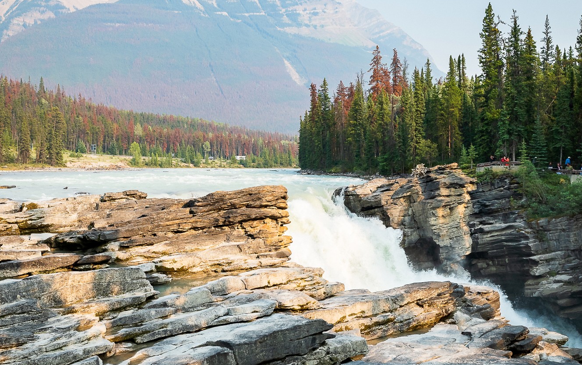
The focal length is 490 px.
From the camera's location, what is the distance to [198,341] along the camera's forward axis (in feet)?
43.7

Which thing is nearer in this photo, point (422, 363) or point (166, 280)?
point (422, 363)

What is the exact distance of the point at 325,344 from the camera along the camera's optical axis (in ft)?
48.5

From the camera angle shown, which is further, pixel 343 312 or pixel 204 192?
pixel 204 192

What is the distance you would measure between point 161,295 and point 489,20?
61269 millimetres

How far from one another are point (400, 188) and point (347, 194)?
4.69 meters

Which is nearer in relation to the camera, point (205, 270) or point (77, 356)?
point (77, 356)

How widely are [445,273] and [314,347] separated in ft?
103

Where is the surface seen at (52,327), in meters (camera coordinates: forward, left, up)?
(13.10, 6.60, -4.02)

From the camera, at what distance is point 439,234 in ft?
142

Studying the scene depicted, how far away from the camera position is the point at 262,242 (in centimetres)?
2502

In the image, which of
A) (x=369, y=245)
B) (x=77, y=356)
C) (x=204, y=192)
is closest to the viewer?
(x=77, y=356)

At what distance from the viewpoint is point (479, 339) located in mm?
17880

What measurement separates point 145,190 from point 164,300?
3691 centimetres

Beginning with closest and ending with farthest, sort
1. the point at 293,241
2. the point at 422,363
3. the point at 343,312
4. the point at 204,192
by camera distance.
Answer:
the point at 422,363
the point at 343,312
the point at 293,241
the point at 204,192

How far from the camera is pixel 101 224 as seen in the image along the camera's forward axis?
75.6 feet

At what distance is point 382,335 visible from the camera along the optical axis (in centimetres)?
1835

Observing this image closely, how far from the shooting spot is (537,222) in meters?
39.6

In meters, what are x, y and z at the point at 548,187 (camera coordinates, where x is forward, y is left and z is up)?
(41.26, -20.87, -0.45)

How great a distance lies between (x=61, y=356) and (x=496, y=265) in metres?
37.8

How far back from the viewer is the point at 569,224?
125ft

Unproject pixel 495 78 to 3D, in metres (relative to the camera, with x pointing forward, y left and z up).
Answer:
(63.60, -25.71, 13.22)

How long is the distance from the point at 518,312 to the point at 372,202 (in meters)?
14.1
